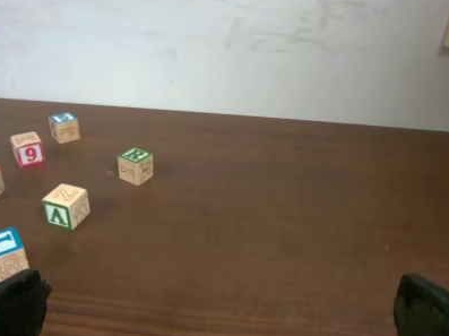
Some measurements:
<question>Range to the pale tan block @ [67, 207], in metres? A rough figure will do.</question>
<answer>0.34 metres.</answer>
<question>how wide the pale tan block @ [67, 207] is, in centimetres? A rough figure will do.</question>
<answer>5 centimetres.</answer>
